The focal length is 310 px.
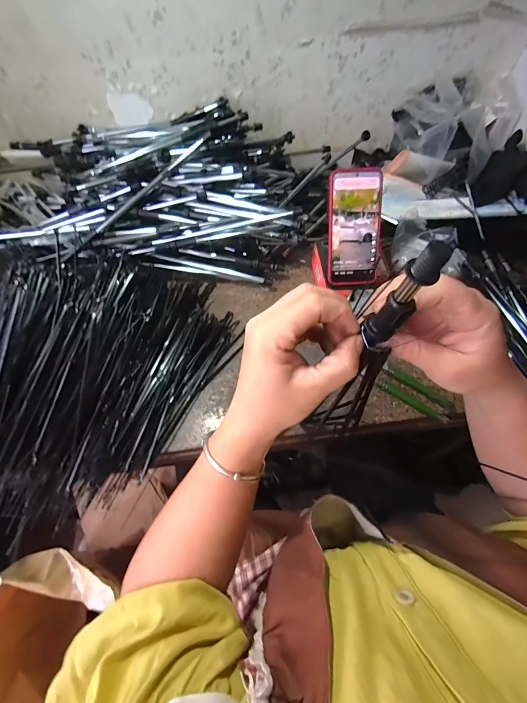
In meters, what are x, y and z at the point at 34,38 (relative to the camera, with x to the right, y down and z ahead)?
(-0.401, -0.547, 0.538)

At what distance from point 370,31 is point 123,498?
35.38 inches

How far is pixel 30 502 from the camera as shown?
15.00 inches

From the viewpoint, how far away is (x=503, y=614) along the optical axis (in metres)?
0.18

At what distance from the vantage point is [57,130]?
644 millimetres

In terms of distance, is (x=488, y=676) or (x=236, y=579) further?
(x=236, y=579)

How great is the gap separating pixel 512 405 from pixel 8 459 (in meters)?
0.53

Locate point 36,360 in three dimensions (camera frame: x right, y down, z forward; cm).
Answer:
(-31.0, 1.2, 42.0)

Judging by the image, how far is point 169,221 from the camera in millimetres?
542

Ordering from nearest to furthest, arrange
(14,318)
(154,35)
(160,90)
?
(14,318) < (154,35) < (160,90)

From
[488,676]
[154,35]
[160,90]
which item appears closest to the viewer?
[488,676]

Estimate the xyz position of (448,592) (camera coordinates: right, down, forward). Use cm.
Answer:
(11.8, 15.4, 19.7)

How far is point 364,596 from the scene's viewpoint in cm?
20.8

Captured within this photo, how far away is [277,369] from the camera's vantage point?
0.19 metres

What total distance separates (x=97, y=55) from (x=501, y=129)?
2.681 ft

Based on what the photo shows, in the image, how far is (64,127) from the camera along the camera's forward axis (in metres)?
0.65

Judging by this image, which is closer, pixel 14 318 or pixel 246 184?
pixel 14 318

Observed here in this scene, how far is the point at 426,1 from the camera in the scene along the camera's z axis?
557mm

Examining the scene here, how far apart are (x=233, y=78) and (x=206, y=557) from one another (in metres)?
0.80

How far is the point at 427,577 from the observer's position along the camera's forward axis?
0.694 ft

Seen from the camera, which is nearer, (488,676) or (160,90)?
(488,676)

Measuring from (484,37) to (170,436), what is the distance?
0.96 metres

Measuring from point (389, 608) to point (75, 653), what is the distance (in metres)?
0.22
